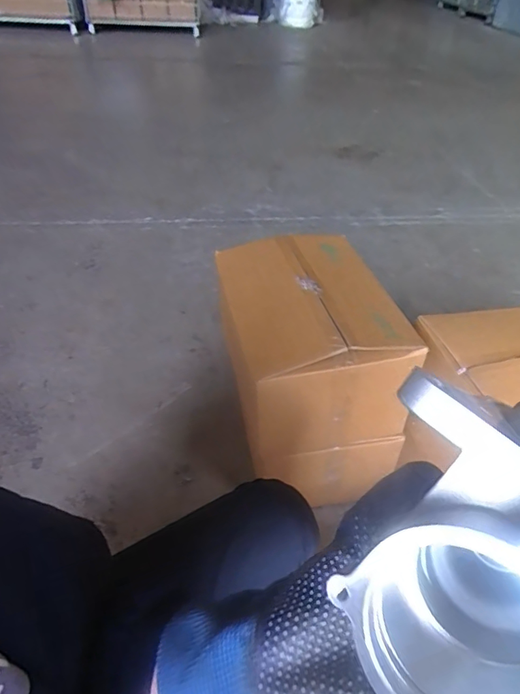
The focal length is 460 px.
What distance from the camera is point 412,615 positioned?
17.1 cm

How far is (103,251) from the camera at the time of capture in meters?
1.548

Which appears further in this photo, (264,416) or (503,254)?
(503,254)

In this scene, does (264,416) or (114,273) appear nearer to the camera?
(264,416)

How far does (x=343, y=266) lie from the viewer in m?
0.823

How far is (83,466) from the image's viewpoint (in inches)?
38.65

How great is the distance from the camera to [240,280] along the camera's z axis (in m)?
0.832

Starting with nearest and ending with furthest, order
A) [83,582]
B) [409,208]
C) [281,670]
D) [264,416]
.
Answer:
[281,670] < [83,582] < [264,416] < [409,208]

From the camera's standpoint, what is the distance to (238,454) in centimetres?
97.6

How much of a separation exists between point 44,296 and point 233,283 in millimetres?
849

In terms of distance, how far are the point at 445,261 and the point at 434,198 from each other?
457mm

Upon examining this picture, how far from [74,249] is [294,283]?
1.082 meters

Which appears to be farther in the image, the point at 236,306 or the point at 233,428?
the point at 233,428

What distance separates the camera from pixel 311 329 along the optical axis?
2.235 feet

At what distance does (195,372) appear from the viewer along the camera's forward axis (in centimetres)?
117.0

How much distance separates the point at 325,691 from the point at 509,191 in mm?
2263

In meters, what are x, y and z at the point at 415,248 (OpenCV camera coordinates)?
(0.565, -0.357, 1.658)

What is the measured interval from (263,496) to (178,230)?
1342 mm

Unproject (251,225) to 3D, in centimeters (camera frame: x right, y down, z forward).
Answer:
(-3.1, -45.7, 172.6)

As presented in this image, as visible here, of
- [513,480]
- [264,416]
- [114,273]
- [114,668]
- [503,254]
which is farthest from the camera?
[503,254]

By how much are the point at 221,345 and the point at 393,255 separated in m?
0.790

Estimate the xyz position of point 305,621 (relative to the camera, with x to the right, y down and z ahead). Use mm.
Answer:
(20, 120, 199)

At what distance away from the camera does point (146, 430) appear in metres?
1.059
